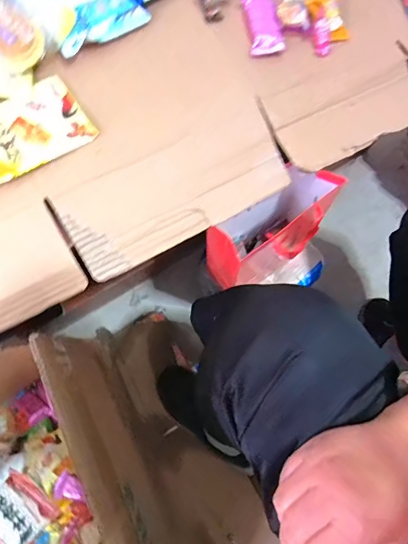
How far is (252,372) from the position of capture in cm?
35.6

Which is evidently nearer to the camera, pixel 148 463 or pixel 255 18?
pixel 255 18

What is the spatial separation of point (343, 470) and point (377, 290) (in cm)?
70.8

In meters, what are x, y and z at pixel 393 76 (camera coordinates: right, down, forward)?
(0.253, -0.262, 0.509)

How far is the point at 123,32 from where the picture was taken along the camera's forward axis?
474 mm

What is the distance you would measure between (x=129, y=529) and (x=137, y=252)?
32.2 cm

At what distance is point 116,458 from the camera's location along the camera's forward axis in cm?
51.9

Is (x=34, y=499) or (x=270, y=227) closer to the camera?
(x=34, y=499)

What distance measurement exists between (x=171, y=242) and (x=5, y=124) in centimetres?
24.0

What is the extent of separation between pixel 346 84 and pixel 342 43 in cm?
5.5

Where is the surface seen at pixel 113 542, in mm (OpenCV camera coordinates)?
(-95, 282, 411)

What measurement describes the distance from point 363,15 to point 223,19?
0.631 feet

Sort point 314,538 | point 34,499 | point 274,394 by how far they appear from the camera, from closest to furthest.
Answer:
point 314,538, point 274,394, point 34,499

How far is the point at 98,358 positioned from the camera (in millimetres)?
682

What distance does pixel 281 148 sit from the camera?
47.7 cm

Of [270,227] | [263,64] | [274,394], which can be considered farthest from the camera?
[270,227]

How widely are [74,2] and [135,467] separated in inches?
24.96

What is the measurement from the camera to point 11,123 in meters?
0.43

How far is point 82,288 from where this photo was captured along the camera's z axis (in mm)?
443

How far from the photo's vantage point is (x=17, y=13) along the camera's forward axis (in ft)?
1.43

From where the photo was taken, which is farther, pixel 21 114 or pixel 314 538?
pixel 21 114

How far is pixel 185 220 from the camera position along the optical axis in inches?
18.17

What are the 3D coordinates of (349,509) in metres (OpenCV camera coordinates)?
(0.100, 0.164, 0.278)
